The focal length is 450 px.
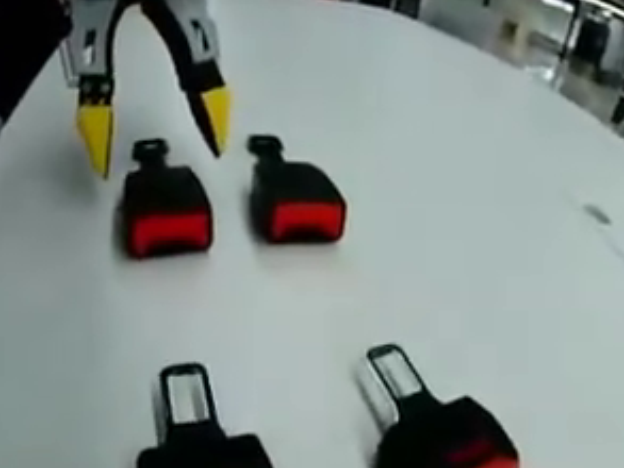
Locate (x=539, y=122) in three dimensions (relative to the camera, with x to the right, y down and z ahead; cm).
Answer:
(40.3, -21.2, 71.4)

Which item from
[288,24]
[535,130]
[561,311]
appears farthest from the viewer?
[288,24]

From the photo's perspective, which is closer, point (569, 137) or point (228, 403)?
point (228, 403)

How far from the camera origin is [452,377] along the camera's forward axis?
22.4 cm

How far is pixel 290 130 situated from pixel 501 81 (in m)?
0.699

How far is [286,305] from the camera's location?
0.243 metres

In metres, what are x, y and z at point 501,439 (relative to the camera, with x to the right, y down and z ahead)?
(0.081, 0.079, 0.160)

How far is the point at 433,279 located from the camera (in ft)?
0.943

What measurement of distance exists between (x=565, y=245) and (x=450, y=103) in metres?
0.333

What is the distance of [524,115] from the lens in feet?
2.344

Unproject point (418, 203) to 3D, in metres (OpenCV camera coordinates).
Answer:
(0.087, -0.027, 0.363)

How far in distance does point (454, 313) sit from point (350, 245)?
8.1cm

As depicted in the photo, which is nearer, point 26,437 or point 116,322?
point 26,437

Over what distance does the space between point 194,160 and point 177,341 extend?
18.8cm

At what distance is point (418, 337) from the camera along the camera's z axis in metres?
0.243

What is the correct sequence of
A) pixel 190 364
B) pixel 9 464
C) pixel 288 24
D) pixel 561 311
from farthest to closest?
pixel 288 24 > pixel 561 311 > pixel 190 364 > pixel 9 464

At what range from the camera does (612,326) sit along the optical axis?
29.5 centimetres

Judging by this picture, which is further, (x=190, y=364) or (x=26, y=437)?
(x=190, y=364)

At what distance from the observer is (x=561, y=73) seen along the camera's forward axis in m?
4.576

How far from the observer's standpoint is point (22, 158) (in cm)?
33.4

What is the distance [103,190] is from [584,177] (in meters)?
0.589

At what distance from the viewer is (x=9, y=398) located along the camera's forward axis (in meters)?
0.162

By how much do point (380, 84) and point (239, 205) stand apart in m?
0.409
